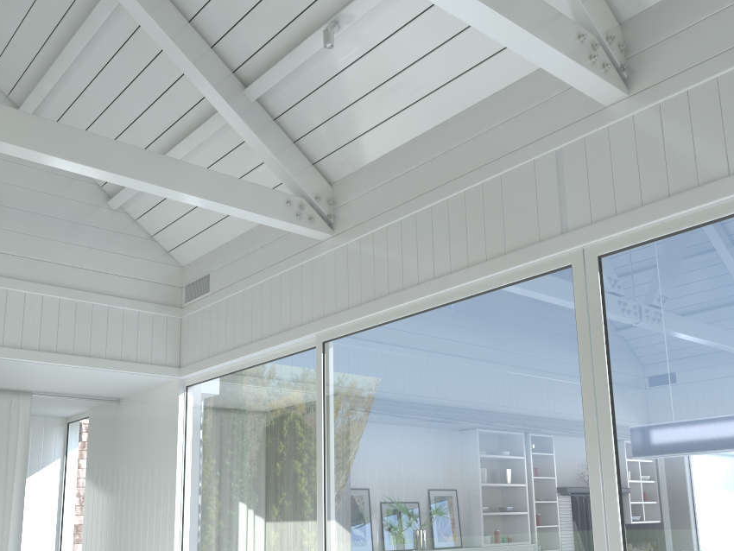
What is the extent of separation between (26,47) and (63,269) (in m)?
1.72

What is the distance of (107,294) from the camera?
6653 millimetres

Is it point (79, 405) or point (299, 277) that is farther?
point (79, 405)

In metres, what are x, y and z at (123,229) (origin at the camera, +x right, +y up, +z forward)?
(-2.16, 0.40, 6.92)

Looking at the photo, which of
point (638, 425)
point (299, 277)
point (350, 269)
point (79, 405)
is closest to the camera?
point (638, 425)

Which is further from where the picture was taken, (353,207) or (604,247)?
(353,207)

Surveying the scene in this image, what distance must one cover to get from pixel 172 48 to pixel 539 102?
2.35 metres

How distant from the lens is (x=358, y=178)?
209 inches

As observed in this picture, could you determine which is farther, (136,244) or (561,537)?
(136,244)

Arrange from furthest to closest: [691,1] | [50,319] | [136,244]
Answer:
1. [136,244]
2. [50,319]
3. [691,1]

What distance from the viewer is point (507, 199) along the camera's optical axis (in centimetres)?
422

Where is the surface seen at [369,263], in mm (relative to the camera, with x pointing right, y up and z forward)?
(15, 73, 5054)

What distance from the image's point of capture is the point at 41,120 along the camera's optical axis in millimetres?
4256

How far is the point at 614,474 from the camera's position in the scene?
3.39m

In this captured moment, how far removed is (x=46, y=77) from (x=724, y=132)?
16.0 feet

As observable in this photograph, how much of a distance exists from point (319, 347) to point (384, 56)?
197 centimetres

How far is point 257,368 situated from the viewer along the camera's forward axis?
6.02m

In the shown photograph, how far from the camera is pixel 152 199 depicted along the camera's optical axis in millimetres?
6660

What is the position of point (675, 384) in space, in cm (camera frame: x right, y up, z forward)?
(135, -48, 327)

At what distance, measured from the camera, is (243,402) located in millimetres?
6089

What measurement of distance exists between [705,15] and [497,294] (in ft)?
5.33

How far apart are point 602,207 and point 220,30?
2.74 meters

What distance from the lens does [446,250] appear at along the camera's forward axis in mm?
4517
